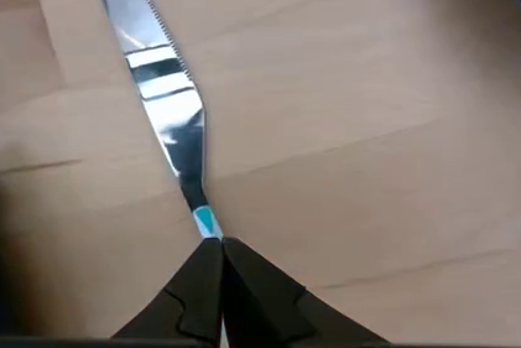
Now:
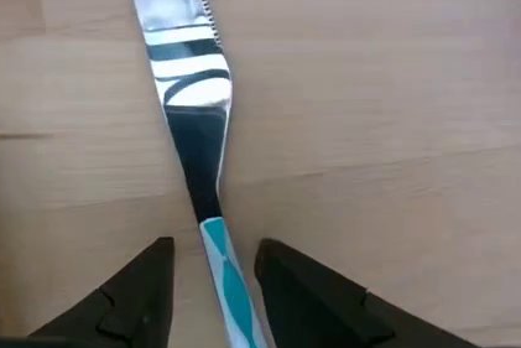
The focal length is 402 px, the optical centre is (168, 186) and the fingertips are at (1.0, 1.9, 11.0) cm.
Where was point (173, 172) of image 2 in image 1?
[170, 176]
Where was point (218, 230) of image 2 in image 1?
[206, 215]
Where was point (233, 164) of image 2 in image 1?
[213, 164]
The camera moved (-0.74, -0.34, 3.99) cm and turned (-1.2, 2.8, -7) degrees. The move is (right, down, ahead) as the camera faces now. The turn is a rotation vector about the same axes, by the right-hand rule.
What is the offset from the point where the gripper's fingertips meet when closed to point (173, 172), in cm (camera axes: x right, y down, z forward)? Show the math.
In image 1: (170, 176)
Lens distortion: small
Without the rotation = (170, 176) rotated by (1.2, -2.8, 7) degrees = (152, 167)
Disparity in x = 152 - 173 = -21 px
Pixels from centre = 152 - 168 = -16 px
Depth = (focal length * move right - pixels from centre * move ahead) / disparity = (402 * (-0.74) - (-16) * 3.99) / (-21) = (-297.48 - (-63.84)) / (-21) = -233.64 / (-21) = 11.1 cm
Right of the camera = (x - centre x) * depth / focal length = (173 - 168) * 11.1 / 402 = 0.1 cm
Down from the camera = (y - centre y) * depth / focal length = (172 - 186) * 11.1 / 402 = -0.4 cm
From the fingertips = (right, down, depth) - fingertips = (0.1, -0.4, 11.1) - (1.0, 1.9, 11.0) = (-0.9, -2.3, 0.1) cm
Would closing now pinch that exact spot? no
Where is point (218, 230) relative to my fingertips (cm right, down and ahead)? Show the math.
In image 1: (206, 215)
Lens distortion: small
Without the rotation = (206, 215) rotated by (1.2, -2.8, 7) degrees = (183, 210)
Disparity in x = 183 - 218 = -35 px
Pixels from centre = 183 - 168 = 15 px
Depth = (focal length * move right - pixels from centre * move ahead) / disparity = (402 * (-0.74) - 15 * 3.99) / (-35) = (-297.48 - 59.85) / (-35) = -357.33 / (-35) = 10.2 cm
Right of the camera = (x - centre x) * depth / focal length = (218 - 168) * 10.2 / 402 = 1.3 cm
Down from the camera = (y - centre y) * depth / focal length = (230 - 186) * 10.2 / 402 = 1.1 cm
From the fingertips = (right, down, depth) - fingertips = (1.3, 1.1, 10.2) - (1.0, 1.9, 11.0) = (0.3, -0.8, -0.8) cm
Would closing now pinch that exact spot? yes
